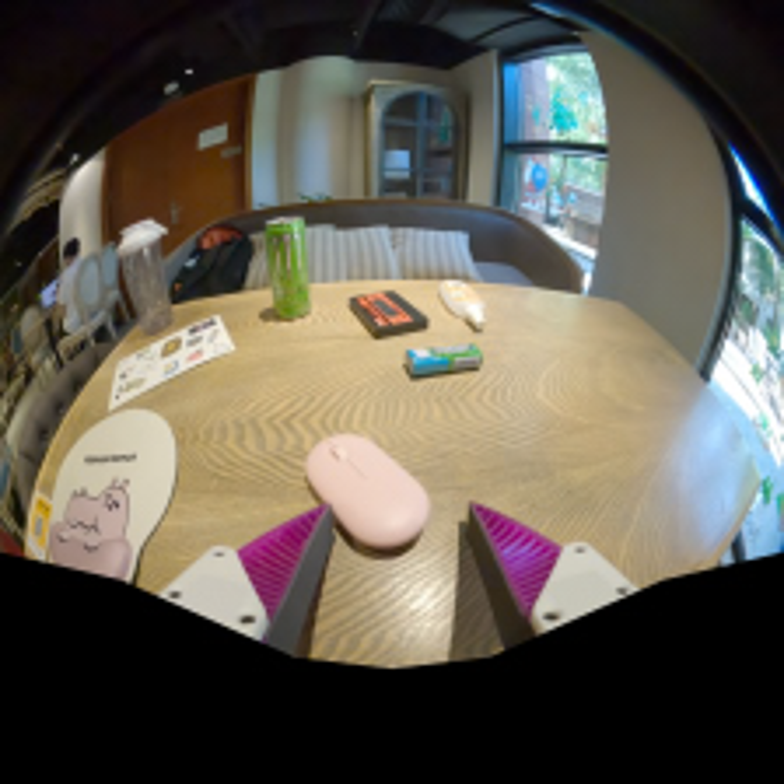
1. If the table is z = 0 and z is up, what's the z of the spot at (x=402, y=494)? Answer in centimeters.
2.3
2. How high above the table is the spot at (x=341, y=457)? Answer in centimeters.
2.0
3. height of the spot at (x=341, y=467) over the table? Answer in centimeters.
1.9
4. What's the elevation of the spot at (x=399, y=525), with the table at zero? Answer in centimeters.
2.2
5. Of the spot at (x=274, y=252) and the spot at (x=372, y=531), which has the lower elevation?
spot at (x=372, y=531)
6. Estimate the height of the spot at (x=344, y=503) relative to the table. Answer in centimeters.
2.0
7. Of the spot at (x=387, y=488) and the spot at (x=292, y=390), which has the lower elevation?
spot at (x=292, y=390)
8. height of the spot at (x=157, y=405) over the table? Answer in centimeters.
0.0
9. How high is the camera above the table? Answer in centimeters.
19.8
